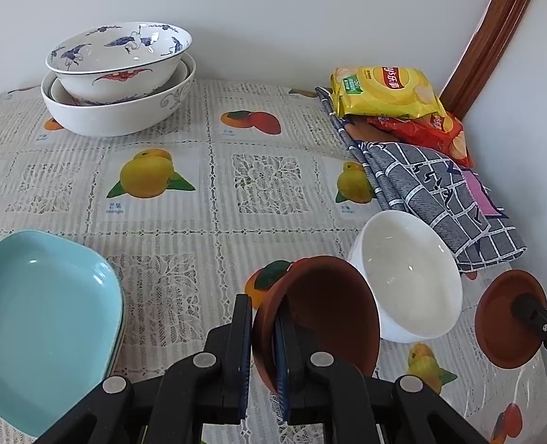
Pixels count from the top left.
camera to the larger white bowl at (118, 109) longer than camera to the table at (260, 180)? No
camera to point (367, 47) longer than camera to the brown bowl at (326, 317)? Yes
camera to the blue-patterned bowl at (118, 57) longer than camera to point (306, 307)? Yes
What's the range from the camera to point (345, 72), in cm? Point (345, 72) sits about 41.9 centimetres away.
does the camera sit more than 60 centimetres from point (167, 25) No
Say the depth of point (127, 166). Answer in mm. Depth: 266 millimetres.
